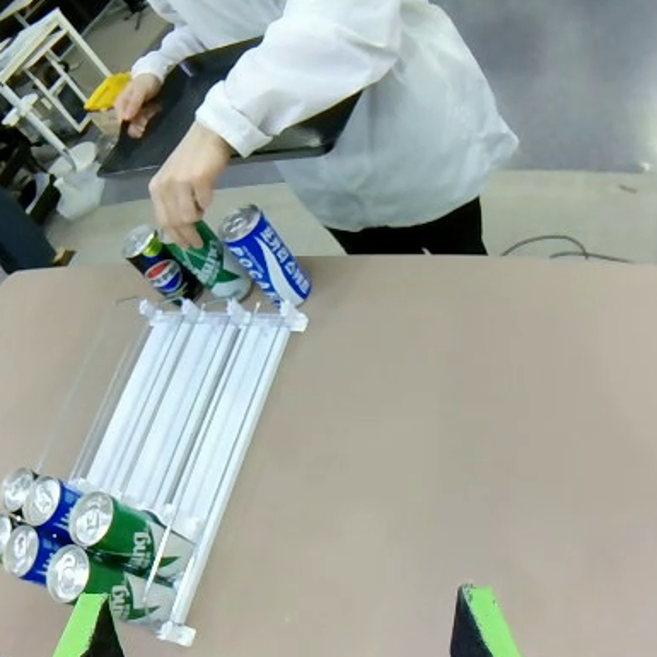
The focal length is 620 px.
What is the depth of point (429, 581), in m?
0.516
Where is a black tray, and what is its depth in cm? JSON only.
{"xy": [323, 135], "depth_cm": 62.2}
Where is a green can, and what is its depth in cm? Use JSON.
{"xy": [122, 533], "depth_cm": 52.5}
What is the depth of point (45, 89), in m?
3.286
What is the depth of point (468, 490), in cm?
53.7
